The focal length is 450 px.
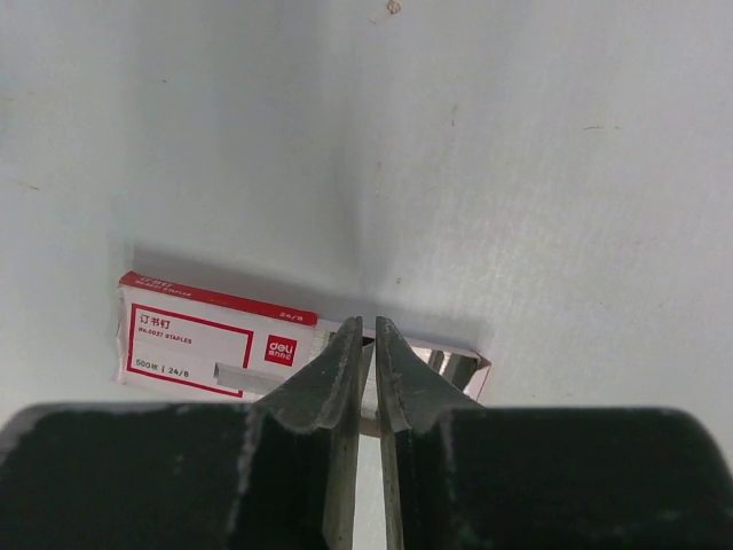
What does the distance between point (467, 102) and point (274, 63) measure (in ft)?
0.202

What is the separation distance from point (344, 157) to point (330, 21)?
0.040 metres

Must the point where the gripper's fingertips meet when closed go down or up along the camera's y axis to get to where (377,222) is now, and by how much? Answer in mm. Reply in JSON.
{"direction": "up", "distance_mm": 36}

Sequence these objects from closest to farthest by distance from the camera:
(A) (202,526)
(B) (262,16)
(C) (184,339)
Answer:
(A) (202,526) → (B) (262,16) → (C) (184,339)

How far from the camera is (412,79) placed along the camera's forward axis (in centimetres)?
13.9

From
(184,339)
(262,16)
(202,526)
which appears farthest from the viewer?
(184,339)

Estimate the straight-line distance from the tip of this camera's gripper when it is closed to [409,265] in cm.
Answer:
2.7

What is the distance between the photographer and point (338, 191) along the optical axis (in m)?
0.150

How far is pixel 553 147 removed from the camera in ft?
0.479

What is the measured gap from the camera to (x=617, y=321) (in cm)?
16.6

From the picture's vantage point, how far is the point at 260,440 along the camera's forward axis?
0.125 ft

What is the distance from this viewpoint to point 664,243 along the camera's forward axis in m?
0.157

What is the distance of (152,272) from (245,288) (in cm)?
3.3

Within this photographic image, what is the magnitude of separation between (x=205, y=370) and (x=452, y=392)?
0.105m

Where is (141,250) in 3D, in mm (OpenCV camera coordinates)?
(-81, -10, 156)

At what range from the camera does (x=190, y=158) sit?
0.147 m

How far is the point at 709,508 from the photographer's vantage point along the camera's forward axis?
0.097 ft

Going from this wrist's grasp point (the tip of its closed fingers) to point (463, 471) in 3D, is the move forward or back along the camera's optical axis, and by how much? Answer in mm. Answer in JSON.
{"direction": "back", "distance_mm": 115}

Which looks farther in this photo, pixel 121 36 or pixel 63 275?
pixel 63 275

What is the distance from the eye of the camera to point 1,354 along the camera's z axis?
169 mm

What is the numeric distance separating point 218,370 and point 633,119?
164 mm

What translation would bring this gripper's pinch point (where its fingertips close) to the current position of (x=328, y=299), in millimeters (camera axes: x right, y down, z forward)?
(-14, -9, 12)

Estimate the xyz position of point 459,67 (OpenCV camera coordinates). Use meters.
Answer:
(0.027, -0.065, 0.138)

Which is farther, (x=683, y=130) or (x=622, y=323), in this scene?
(x=622, y=323)

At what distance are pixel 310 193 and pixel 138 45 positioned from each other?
0.068 metres

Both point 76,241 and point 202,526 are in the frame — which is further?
point 76,241

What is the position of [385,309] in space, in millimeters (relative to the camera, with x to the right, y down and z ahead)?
(5, 11, 163)
